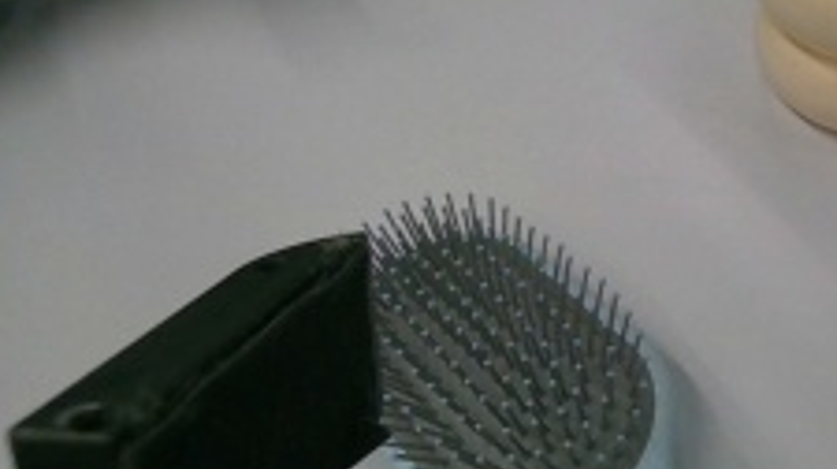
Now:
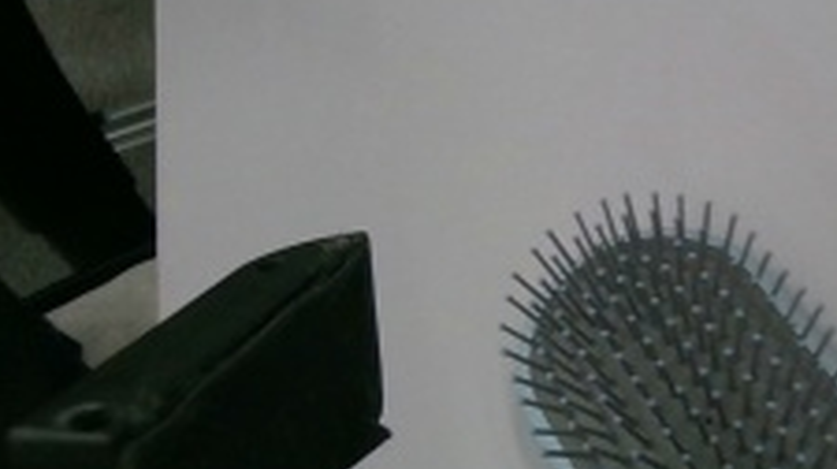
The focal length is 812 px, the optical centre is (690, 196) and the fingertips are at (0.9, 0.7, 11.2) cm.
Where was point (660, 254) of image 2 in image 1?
[439, 239]
